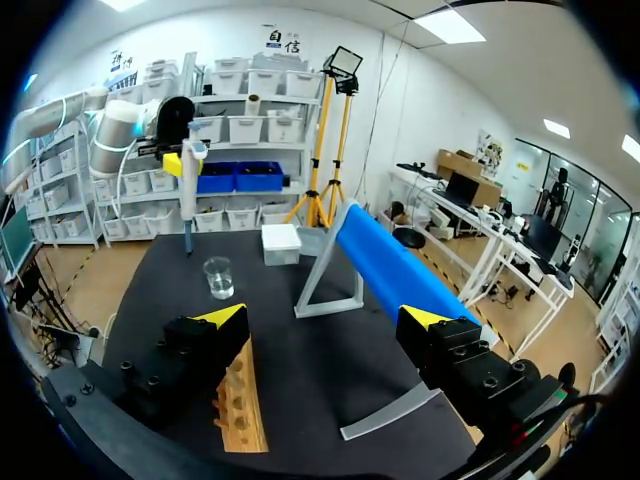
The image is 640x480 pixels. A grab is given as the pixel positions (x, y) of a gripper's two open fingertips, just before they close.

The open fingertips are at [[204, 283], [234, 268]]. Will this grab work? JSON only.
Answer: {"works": true}

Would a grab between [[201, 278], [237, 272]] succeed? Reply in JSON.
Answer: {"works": true}

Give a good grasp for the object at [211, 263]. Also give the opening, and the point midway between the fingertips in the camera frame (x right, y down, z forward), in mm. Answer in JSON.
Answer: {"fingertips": [[202, 279], [236, 272]], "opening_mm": 87, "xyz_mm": [-246, 97, 444]}

